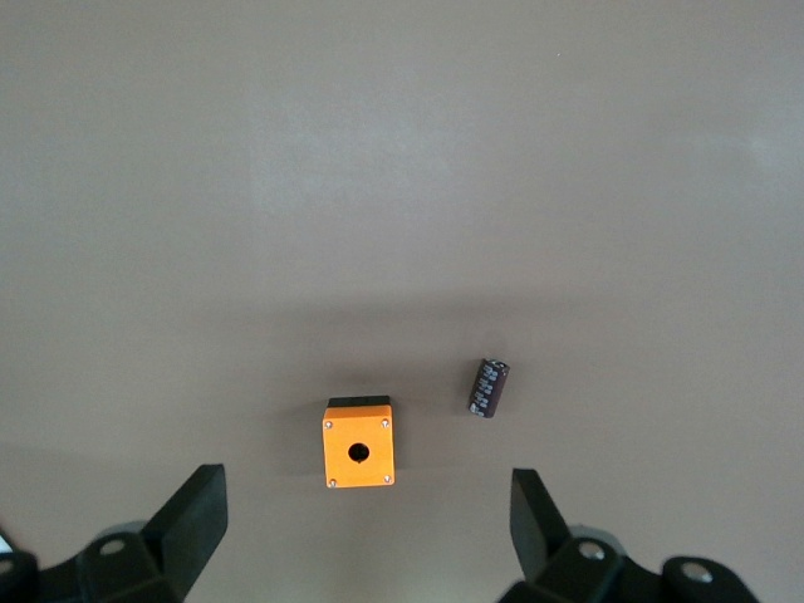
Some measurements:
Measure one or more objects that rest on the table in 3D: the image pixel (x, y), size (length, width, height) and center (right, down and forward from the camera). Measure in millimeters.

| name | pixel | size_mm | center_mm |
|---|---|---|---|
| orange box | [357, 432] | [82, 73, 63] | [-47, 150, 537] |
| black cylindrical capacitor | [491, 373] | [64, 29, 28] | [96, 96, 552] |

